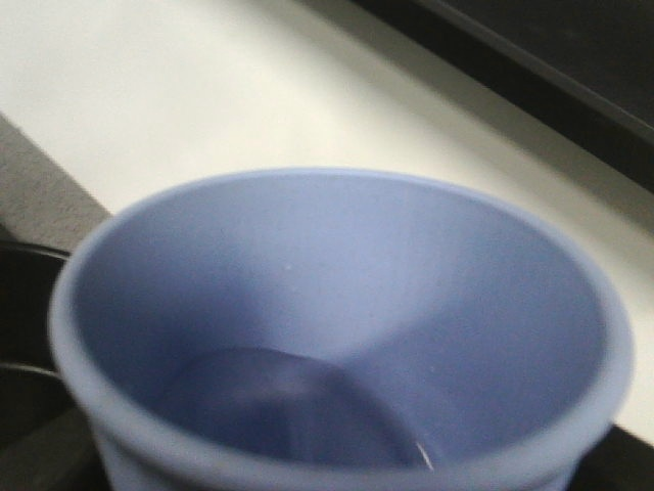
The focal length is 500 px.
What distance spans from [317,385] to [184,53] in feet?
1.232

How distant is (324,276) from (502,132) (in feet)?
0.800

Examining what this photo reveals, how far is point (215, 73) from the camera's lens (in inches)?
16.54

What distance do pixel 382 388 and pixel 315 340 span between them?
0.021m

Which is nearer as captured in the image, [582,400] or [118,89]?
[582,400]

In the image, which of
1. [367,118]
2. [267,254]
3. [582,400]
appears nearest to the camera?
[582,400]

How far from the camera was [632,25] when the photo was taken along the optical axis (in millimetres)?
259

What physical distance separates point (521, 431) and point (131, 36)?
0.467m

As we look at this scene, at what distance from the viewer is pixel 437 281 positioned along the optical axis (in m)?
0.120

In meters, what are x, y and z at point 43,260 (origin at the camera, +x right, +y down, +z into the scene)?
(-0.137, 0.012, 0.241)

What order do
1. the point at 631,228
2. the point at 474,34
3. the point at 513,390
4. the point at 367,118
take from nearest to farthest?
the point at 513,390
the point at 474,34
the point at 631,228
the point at 367,118

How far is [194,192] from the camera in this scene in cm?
11.1

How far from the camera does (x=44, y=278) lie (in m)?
0.245

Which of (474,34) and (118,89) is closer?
(474,34)

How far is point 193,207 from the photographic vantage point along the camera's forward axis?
111mm

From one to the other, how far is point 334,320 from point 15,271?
0.613 feet

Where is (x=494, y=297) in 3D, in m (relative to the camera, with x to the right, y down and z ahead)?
(0.035, 0.014, 0.109)

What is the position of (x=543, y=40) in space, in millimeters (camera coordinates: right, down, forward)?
(111, -101, 264)

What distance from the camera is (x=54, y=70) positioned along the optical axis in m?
0.504

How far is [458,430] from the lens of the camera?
0.114 metres

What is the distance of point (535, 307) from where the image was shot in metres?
0.099

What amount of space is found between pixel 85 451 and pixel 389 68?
0.328 meters

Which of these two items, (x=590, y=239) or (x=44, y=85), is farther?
(x=44, y=85)
